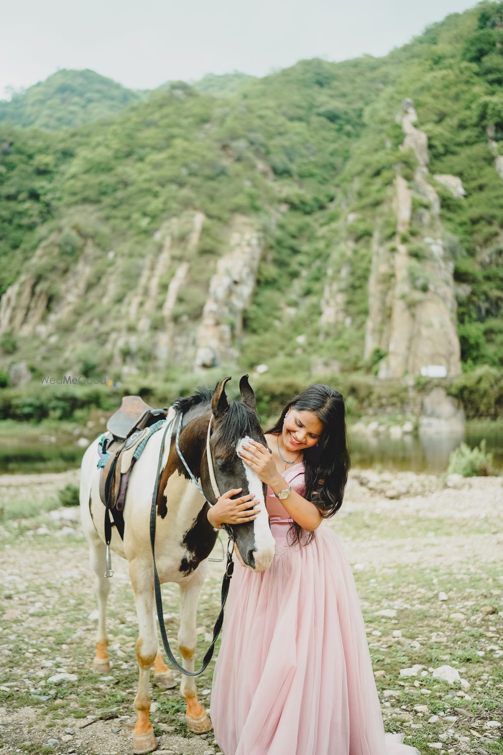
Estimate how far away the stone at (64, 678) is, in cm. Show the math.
Edge pixels: (47, 679), (77, 676)
Physical size ~ 20.8 cm
Size in pixels = sqrt((77 - 47)**2 + (679 - 676)**2) = 30 px
Focal length ~ 540 px
Distance from the camera = focal length * physical size / size in pixels = 540 * 20.8 / 30 = 374.4 cm
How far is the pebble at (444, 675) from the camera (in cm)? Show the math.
Edge pixels: (434, 669), (460, 679)
Physical size ~ 18.6 cm
Size in pixels = sqrt((460 - 434)**2 + (679 - 669)**2) = 28 px
Distance from the camera = focal length * physical size / size in pixels = 540 * 18.6 / 28 = 358.7 cm
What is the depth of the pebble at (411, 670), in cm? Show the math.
Edge pixels: (399, 675), (423, 668)
Physical size ~ 17.1 cm
Size in pixels = sqrt((423 - 399)**2 + (675 - 668)**2) = 25 px
Distance from the camera = focal length * physical size / size in pixels = 540 * 17.1 / 25 = 369.4 cm
